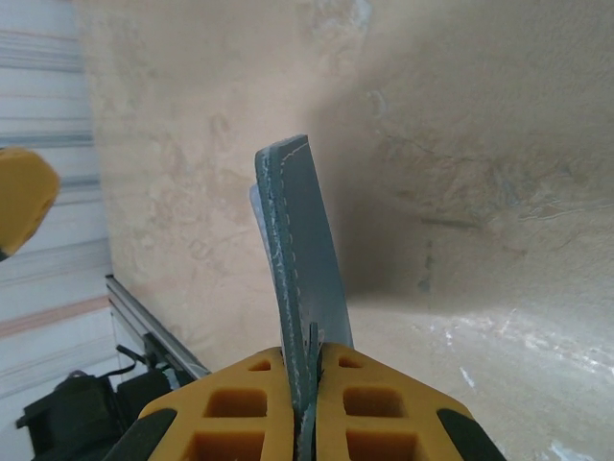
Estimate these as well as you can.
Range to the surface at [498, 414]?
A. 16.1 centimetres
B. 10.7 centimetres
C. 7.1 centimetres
A
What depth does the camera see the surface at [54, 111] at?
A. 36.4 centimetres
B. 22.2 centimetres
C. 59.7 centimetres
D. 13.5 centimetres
C
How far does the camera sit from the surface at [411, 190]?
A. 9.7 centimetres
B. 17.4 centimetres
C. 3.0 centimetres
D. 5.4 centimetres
B
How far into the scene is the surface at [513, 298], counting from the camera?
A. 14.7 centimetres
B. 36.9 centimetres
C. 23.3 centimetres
A
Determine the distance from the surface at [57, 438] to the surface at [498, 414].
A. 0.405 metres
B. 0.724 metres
A
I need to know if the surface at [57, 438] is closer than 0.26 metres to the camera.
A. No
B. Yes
A
